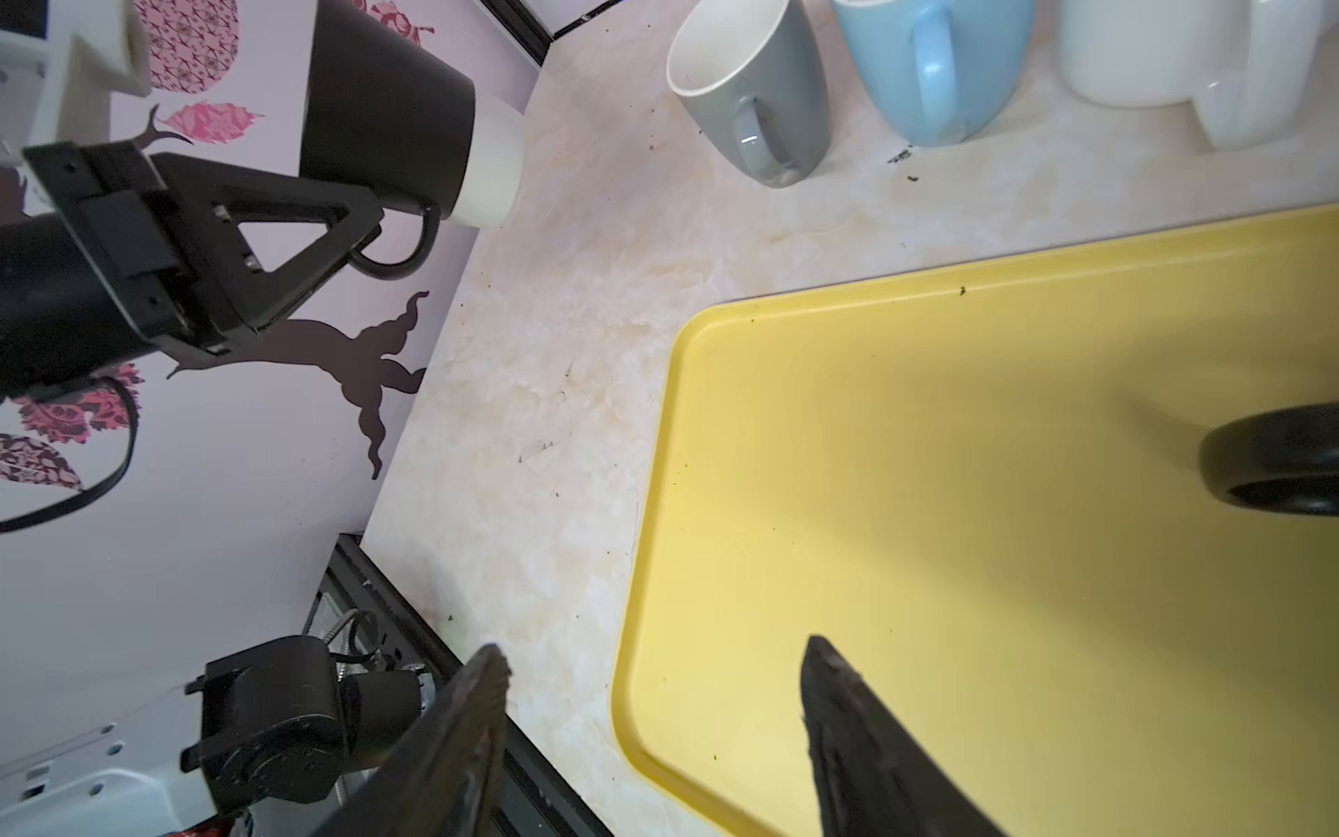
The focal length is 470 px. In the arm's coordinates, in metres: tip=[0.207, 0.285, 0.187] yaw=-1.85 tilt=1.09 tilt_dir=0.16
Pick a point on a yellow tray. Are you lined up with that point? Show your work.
Yellow tray: at (927, 489)
Going straight down, the gripper lands at: (890, 665)
Offset right in the image ≈ 0.032 m
Offset up in the image ≈ 0.070 m
Image right, in the arm's axes = (cos(yaw), sin(yaw)) = (cos(-1.85), sin(-1.85)) = (-0.276, -0.961)
Image up, in the arm's axes = (-sin(yaw), cos(yaw)) = (0.961, -0.276)
Move = offset right · image right + offset up · image up = 0.032 · (-0.276, -0.961) + 0.070 · (0.961, -0.276) = (0.058, -0.050) m
New position = tip + move = (0.207, 0.285) + (0.058, -0.050) = (0.265, 0.235) m
Length of the move = √(0.058² + (-0.050)²) = 0.077 m
Lined up (within 0.02 m)? 0.077 ≥ 0.02, so no
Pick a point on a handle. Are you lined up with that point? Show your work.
Handle: at (769, 161)
Going straight down, the gripper lands at: (890, 665)
Offset right in the image ≈ 0.001 m
Offset up in the image ≈ 0.247 m
Image right, in the arm's axes = (cos(yaw), sin(yaw)) = (cos(-1.85), sin(-1.85)) = (-0.276, -0.961)
Image up, in the arm's axes = (-sin(yaw), cos(yaw)) = (0.961, -0.276)
Move = offset right · image right + offset up · image up = 0.001 · (-0.276, -0.961) + 0.247 · (0.961, -0.276) = (0.237, -0.069) m
New position = tip + move = (0.207, 0.285) + (0.237, -0.069) = (0.444, 0.216) m
Length of the move = √(0.237² + (-0.069)²) = 0.247 m
Lined up (within 0.02 m)? 0.247 ≥ 0.02, so no
